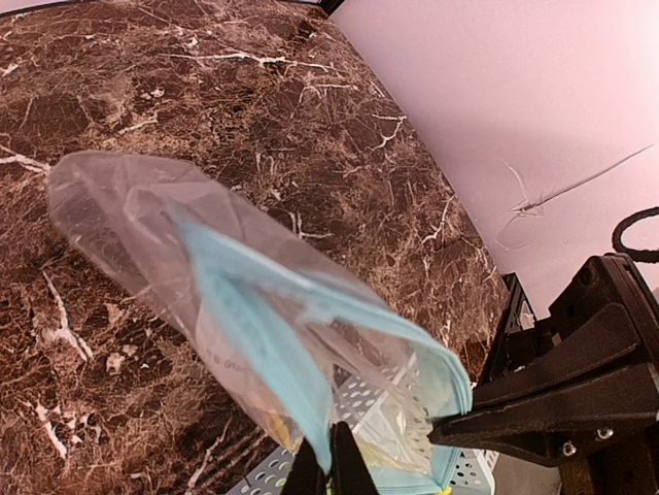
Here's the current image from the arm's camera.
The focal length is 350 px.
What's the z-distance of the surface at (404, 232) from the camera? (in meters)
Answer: around 0.478 meters
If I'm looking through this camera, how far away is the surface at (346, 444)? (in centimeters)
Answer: around 7.6 centimeters
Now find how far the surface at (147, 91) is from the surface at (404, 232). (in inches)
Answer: around 14.3 inches
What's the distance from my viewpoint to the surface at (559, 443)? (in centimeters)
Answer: around 10.3 centimeters
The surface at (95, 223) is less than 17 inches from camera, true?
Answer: yes
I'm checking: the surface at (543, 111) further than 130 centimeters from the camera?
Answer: no
